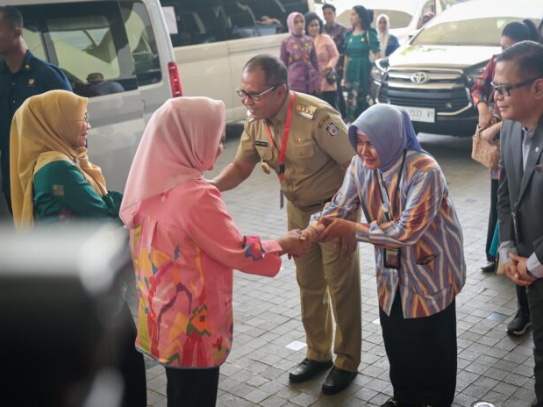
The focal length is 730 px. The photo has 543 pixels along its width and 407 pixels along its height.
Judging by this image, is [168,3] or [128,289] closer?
[128,289]

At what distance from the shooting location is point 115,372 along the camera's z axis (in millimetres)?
2334

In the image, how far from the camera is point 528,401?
3.86 meters

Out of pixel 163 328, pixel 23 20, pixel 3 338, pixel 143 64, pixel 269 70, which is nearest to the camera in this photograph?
pixel 3 338

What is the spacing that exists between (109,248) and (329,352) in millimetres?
2134

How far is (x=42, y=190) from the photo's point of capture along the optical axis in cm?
352

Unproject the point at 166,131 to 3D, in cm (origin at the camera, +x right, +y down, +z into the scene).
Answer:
(-41, -28, 286)

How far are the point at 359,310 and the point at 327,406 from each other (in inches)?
21.9

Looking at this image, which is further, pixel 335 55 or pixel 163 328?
pixel 335 55

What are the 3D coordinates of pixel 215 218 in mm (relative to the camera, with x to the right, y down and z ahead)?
(-220, 60, 2872)

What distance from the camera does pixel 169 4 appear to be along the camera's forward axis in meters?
10.2

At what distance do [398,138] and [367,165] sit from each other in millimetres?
189

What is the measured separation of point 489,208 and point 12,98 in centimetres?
459

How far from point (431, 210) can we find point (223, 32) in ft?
26.7

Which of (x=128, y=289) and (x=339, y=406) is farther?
(x=128, y=289)

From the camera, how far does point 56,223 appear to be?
11.6 ft

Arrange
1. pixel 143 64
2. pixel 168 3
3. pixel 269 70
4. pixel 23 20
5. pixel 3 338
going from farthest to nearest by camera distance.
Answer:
pixel 168 3 > pixel 143 64 > pixel 23 20 > pixel 269 70 > pixel 3 338

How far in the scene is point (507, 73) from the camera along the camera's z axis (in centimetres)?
314

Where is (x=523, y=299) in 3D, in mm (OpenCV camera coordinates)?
(1592, 607, 4615)

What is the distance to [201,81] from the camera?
10.6m

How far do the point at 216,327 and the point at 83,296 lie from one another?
1138mm

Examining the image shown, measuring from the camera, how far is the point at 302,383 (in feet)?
13.7

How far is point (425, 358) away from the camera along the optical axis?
3.56m
